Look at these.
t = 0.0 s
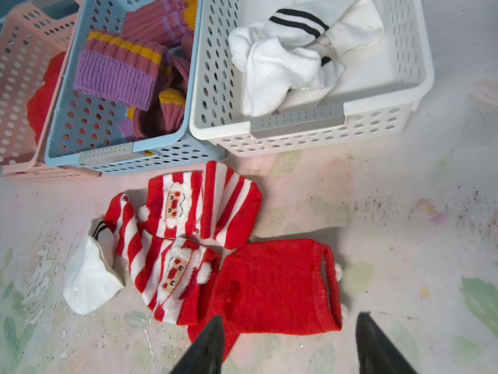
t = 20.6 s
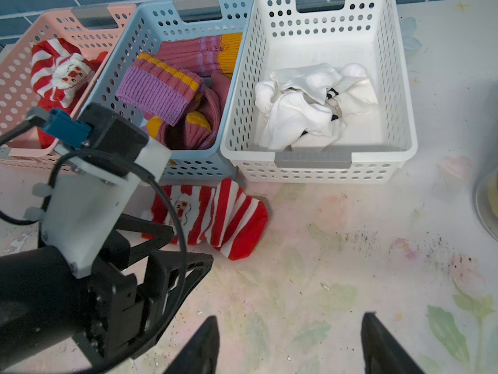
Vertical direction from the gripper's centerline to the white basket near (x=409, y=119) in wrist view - Up.
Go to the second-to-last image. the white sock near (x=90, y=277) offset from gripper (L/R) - 250 mm to the left.
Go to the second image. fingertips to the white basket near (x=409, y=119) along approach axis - 194 mm.
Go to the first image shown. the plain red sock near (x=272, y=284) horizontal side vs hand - Left.
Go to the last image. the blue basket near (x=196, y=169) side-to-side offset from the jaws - 119 mm to the left.
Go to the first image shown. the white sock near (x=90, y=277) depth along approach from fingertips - 158 mm.
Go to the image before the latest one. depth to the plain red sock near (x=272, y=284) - 241 mm.
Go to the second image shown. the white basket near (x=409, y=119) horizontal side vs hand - Right.
